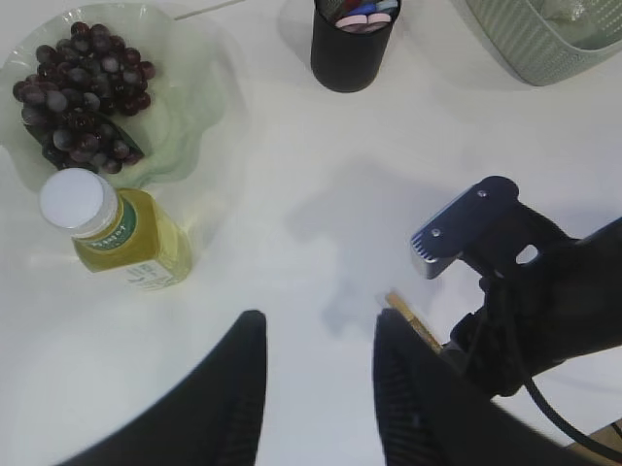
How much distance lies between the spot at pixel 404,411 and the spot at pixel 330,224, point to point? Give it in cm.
41.1 cm or so.
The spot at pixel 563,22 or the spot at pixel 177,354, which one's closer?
The spot at pixel 177,354 sits closer.
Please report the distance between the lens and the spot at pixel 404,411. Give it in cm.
Maybe 8.8 cm.
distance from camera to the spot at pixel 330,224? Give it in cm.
Roughly 49.9 cm from the viewpoint.
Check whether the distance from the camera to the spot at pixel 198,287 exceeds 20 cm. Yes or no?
yes
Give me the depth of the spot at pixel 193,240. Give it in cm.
It's roughly 48.9 cm from the lens.
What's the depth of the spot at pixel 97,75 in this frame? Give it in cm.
Estimated at 48.1 cm.
